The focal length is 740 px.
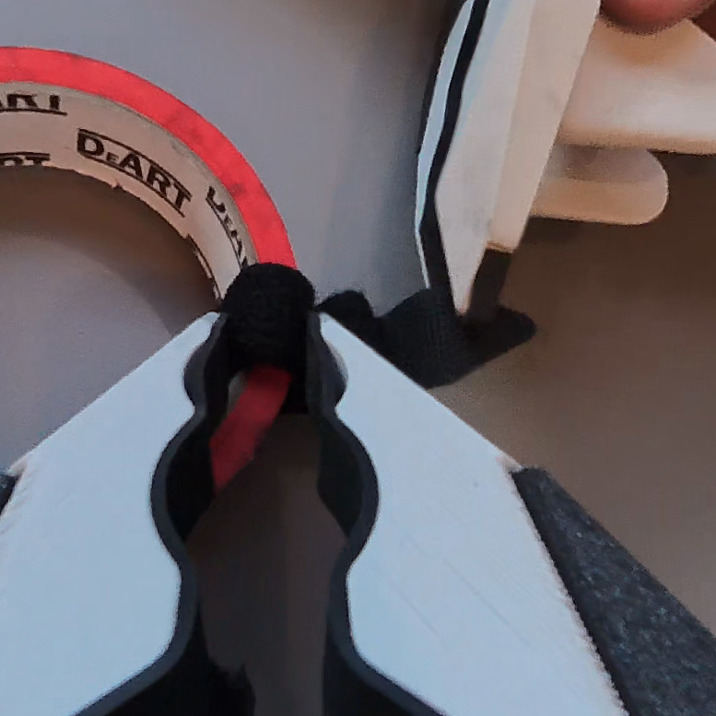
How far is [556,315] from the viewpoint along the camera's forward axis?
0.218 m

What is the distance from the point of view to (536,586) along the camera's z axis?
80 millimetres

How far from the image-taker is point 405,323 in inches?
6.32

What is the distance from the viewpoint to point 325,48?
21.8 cm

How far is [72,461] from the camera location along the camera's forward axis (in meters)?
0.092

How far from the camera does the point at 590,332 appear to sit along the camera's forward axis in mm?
221
